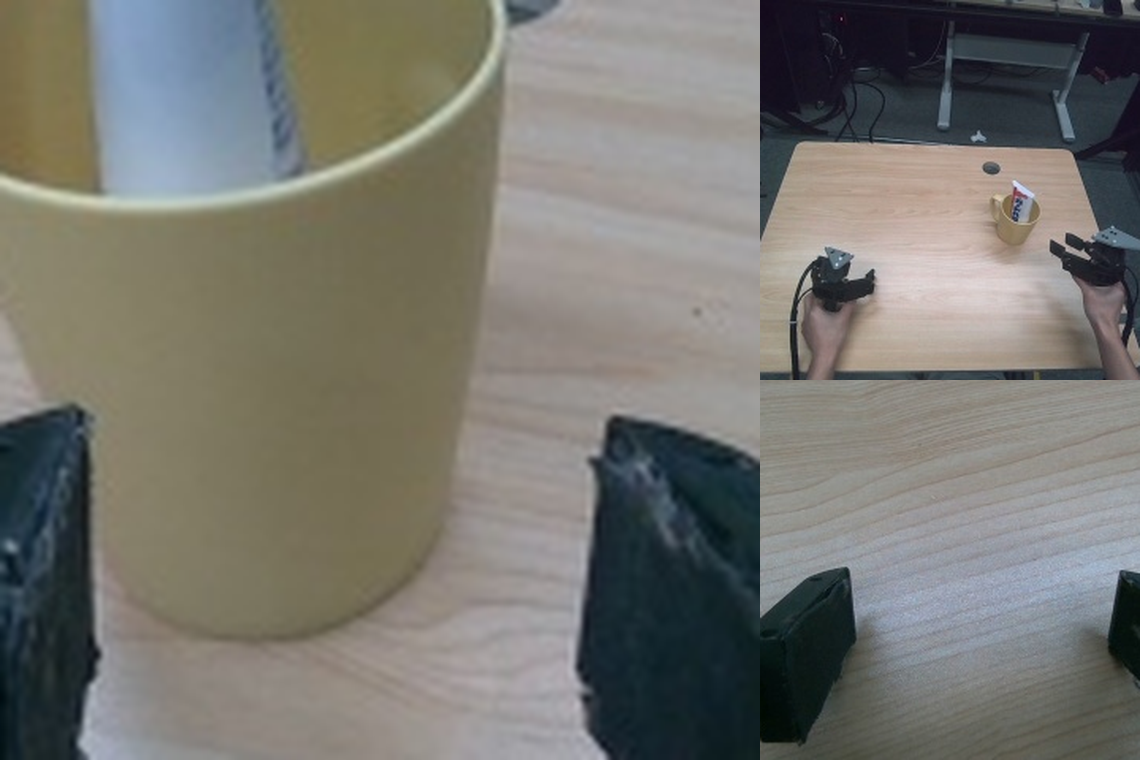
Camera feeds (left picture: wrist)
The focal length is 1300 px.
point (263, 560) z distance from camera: 0.212 m.
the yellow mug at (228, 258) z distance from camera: 0.162 m.
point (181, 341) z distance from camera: 0.172 m.
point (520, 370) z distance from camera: 0.281 m.
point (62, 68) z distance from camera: 0.218 m.
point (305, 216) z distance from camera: 0.161 m.
